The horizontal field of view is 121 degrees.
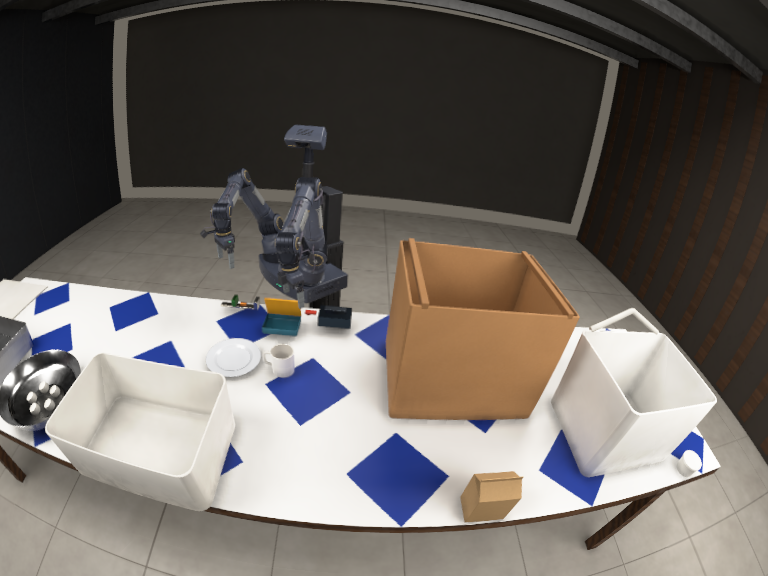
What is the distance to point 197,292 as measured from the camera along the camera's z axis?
9.922ft

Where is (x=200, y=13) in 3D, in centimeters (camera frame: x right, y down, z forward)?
(-295.2, -441.6, 417.1)

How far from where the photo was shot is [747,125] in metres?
2.022

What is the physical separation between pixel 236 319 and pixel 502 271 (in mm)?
1138

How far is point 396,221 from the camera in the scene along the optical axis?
5.054 meters

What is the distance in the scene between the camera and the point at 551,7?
250.2cm

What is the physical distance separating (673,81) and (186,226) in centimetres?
651.0

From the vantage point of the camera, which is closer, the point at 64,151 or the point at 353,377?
the point at 353,377

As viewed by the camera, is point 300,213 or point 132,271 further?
point 132,271

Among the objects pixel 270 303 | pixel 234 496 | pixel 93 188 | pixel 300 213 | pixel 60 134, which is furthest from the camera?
pixel 93 188

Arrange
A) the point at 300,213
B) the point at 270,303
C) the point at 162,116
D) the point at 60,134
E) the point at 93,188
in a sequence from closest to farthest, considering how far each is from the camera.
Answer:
the point at 300,213
the point at 270,303
the point at 60,134
the point at 93,188
the point at 162,116

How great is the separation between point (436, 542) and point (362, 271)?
2.679 m

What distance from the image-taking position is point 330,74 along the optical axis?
16.099ft

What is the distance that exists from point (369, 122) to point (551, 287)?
16.515 feet

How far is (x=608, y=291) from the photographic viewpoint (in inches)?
157.19

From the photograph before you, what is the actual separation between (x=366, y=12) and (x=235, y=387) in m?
5.534

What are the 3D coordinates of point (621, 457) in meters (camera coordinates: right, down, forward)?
(0.771, 0.550, 0.920)

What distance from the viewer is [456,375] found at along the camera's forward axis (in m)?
1.065

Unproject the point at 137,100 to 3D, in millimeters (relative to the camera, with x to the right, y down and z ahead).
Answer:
(-4344, -3304, 4805)

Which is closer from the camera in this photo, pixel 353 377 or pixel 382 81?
pixel 353 377

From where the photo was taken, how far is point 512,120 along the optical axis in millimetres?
5300

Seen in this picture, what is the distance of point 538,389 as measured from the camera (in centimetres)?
111.9

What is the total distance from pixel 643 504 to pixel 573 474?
612 millimetres
